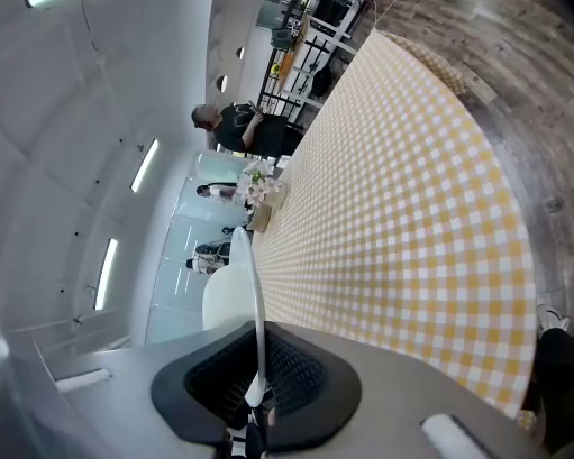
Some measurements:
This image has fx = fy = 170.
1. pixel (408, 171) further than 0.5 m from cam
No
2. Between pixel (118, 283) and pixel (371, 149), how far is it? Use meters. Reply in plain English.
Between pixel (371, 149) and pixel (118, 283), the distance is 4.53 m.
3. Compute the depth of pixel (142, 181) in camera coordinates. Use meters. Reply in plain English.
Pixel (142, 181) sits 3.24 m from the camera.
4. Looking at this photo, what's the depth of pixel (148, 265)? Use meters. Reply in plain English.
Looking through the camera, pixel (148, 265) is about 2.91 m away.
5. Can you tell how far pixel (118, 283) is from the camera? Use meters. Reply in plain English.
Measured from the camera, pixel (118, 283) is 2.49 m away.
6. Camera distance of pixel (129, 99)? Use meters. Reply in plain English.
The camera sees pixel (129, 99) at a depth of 2.10 m.
7. What is the depth value of pixel (371, 149)? Use meters. Reply in plain English.
Looking through the camera, pixel (371, 149) is about 0.26 m away.
8. Depth of pixel (126, 259) from the viewer? Use meters. Reply in plain English.
The distance between the lens and pixel (126, 259) is 2.71 m.
